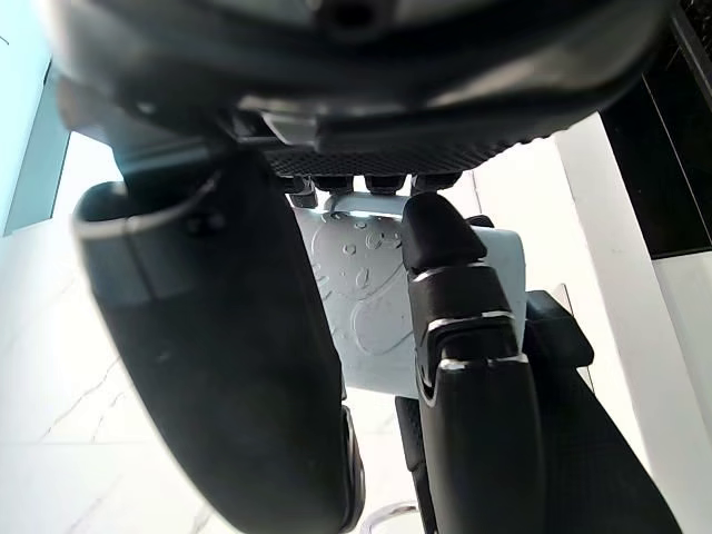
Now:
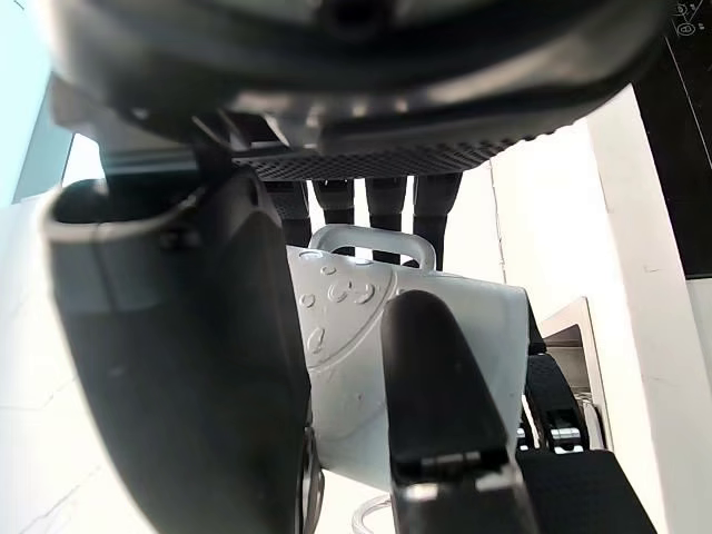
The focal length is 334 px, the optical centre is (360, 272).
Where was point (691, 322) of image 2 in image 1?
[658, 296]
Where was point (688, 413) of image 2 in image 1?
[662, 380]
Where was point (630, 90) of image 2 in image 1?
hidden
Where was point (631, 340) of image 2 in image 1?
[605, 318]
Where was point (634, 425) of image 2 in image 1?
[616, 398]
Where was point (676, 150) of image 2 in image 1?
[635, 142]
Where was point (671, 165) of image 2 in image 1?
[631, 156]
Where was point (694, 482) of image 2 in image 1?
[675, 445]
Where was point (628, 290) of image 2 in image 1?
[598, 272]
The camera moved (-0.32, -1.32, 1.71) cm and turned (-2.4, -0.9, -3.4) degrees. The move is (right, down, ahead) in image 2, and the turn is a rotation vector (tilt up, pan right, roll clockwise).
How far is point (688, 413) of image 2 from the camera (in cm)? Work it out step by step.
Match in image 1: (662, 380)
Lens distortion: small
Corrected for the turn = (662, 380) rotated by (2.4, 0.9, 3.4) degrees = (661, 384)
Disparity in y = 384 - 413 = -29 px
Pixels from centre = 384 - 272 = 112 px
Depth = (focal length · move down - pixels from centre · move ahead) / disparity = (334 · (-1.32) - 112 · 1.71) / (-29) = (-440.88 - 191.52) / (-29) = -632.4 / (-29) = 21.8 cm
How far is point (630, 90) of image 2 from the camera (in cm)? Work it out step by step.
Match in image 1: hidden, so can't triangulate
Depth by eye ≈ 26.8 cm
